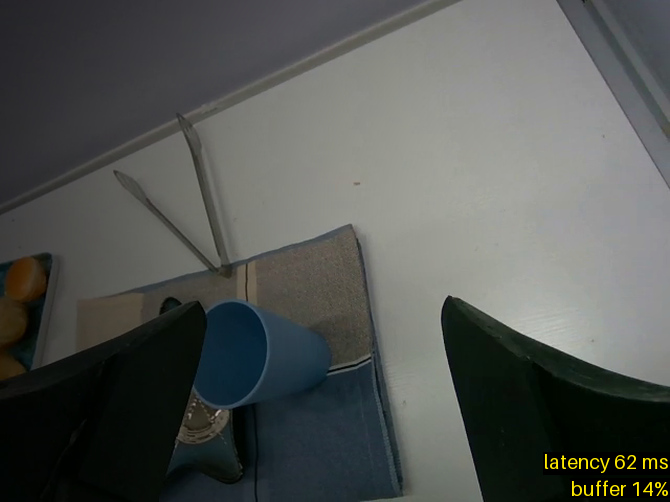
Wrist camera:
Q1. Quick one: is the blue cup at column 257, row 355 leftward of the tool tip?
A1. Yes

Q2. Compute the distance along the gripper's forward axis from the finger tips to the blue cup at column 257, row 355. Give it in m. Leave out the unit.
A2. 0.102

